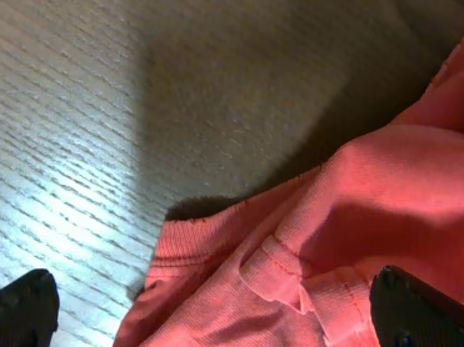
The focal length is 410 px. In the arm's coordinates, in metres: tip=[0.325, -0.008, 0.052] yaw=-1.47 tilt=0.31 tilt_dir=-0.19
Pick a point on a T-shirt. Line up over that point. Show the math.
T-shirt: at (460, 196)
Where the gripper would land: (198, 207)
Error right in the picture ~ 0.090 m
Error up in the picture ~ 0.009 m
Picture right, in the arm's axes = (cos(yaw), sin(yaw)) = (cos(-1.47), sin(-1.47)) = (0.101, -0.995)
Picture up, in the arm's axes = (-sin(yaw), cos(yaw)) = (0.995, 0.101)
Move = error right * picture right + error up * picture up = 0.090 * (0.101, -0.995) + 0.009 * (0.995, 0.101) = (0.018, -0.089) m
New position = tip + move = (0.325, -0.008) + (0.018, -0.089) = (0.343, -0.097) m
Distance to move = sqrt(0.018**2 + (-0.089)**2) = 0.091 m
Lined up already (within 0.02 m)? 0.091 >= 0.02, so no
